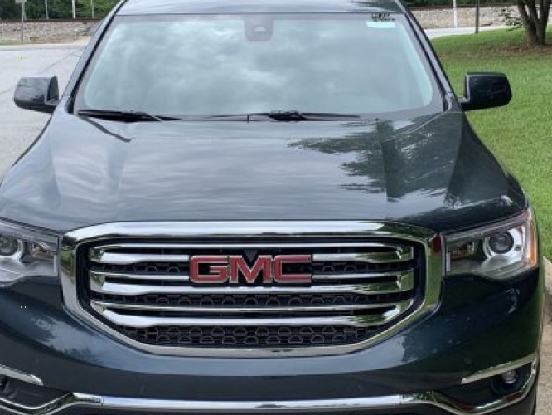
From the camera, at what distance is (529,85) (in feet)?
42.7

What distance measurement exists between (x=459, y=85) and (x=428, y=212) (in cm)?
1157

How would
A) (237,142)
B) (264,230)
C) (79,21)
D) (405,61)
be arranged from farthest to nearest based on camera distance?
(79,21), (405,61), (237,142), (264,230)

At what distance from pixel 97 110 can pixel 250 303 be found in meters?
1.59

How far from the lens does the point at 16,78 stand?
752 inches

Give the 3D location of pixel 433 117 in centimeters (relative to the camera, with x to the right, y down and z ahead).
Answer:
(67, -39, 389)

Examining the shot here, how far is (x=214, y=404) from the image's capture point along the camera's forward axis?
2.69 meters

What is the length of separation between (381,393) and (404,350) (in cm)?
15

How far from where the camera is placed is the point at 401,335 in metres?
2.78

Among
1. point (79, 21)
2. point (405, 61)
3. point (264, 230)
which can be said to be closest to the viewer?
point (264, 230)

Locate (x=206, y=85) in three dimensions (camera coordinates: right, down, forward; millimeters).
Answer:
(-320, -561, 4185)

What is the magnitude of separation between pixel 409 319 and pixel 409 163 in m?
0.71

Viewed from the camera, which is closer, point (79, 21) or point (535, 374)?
point (535, 374)

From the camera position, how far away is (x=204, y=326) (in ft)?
9.14

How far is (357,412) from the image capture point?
2.72m

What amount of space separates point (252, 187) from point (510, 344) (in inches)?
38.7

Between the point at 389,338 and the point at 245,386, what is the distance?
47 cm

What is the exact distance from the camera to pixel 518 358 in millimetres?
2935

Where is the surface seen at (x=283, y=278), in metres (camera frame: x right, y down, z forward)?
(0.02, 0.22, 2.77)

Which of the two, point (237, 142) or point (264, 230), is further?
point (237, 142)

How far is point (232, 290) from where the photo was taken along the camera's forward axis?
2.77m

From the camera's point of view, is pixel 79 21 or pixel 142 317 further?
pixel 79 21

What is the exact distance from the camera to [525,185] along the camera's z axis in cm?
718
